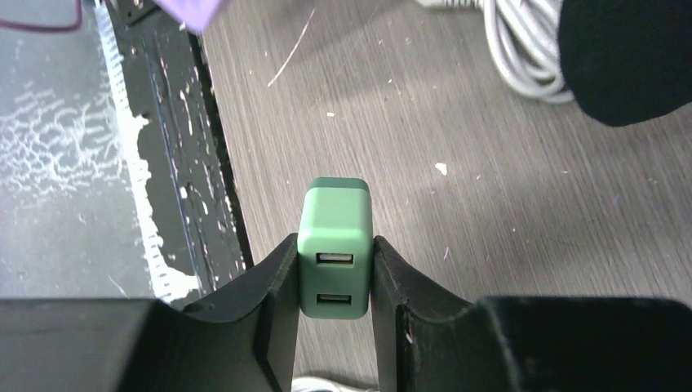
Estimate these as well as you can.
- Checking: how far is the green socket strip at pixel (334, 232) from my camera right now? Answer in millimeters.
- 116 mm
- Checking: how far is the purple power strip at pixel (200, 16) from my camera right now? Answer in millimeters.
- 227 mm
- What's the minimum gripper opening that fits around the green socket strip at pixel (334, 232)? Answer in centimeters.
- 2.4 cm
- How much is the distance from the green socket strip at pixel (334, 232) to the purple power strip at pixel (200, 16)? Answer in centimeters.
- 19.3 cm
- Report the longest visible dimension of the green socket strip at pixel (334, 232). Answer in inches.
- 2.1 in
